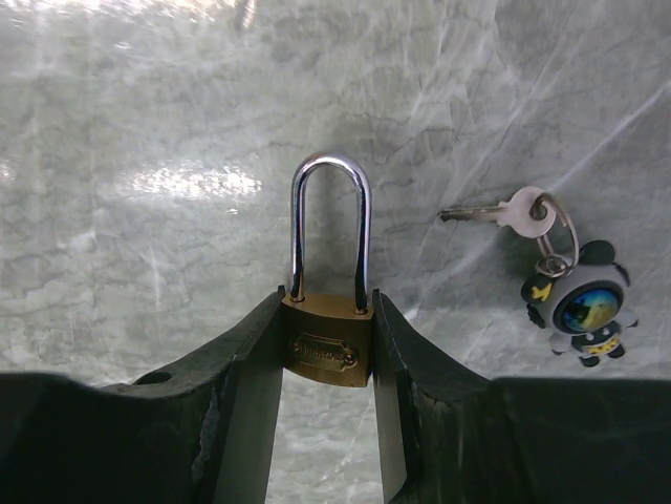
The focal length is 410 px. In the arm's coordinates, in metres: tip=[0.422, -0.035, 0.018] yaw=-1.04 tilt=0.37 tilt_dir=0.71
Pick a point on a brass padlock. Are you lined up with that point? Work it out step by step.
Brass padlock: pixel (329, 328)
Spot straight below the gripper: (328, 301)
Error right in the picture ≈ 0.002 m
Error up in the picture ≈ 0.006 m (as if seen from straight overhead; perspective puts the point's pixel below the landing spot)
Picture right, in the arm's axes = (cos(yaw), sin(yaw)) = (cos(-1.04), sin(-1.04)) = (0.506, -0.862)
Picture up, in the arm's axes = (-sin(yaw), cos(yaw)) = (0.862, 0.506)
Move = error right * picture right + error up * picture up = 0.002 * (0.506, -0.862) + 0.006 * (0.862, 0.506) = (0.006, 0.001) m
Target = tip + move = (0.422, -0.035) + (0.006, 0.001) = (0.428, -0.034) m
Length of the move = sqrt(0.006^2 + 0.001^2) = 0.006 m
Lined up (within 0.02 m)? 0.006 < 0.02, so yes
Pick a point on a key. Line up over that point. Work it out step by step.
Key: pixel (529, 221)
Spot straight below the gripper: (328, 301)
Error right in the picture ≈ 0.064 m
Error up in the picture ≈ 0.033 m
Picture right, in the arm's axes = (cos(yaw), sin(yaw)) = (cos(-1.04), sin(-1.04)) = (0.506, -0.862)
Picture up, in the arm's axes = (-sin(yaw), cos(yaw)) = (0.862, 0.506)
Move = error right * picture right + error up * picture up = 0.064 * (0.506, -0.862) + 0.033 * (0.862, 0.506) = (0.061, -0.038) m
Target = tip + move = (0.422, -0.035) + (0.061, -0.038) = (0.483, -0.073) m
Length of the move = sqrt(0.061^2 + (-0.038)^2) = 0.072 m
Lined up before the move (within 0.02 m)? 0.072 >= 0.02, so no
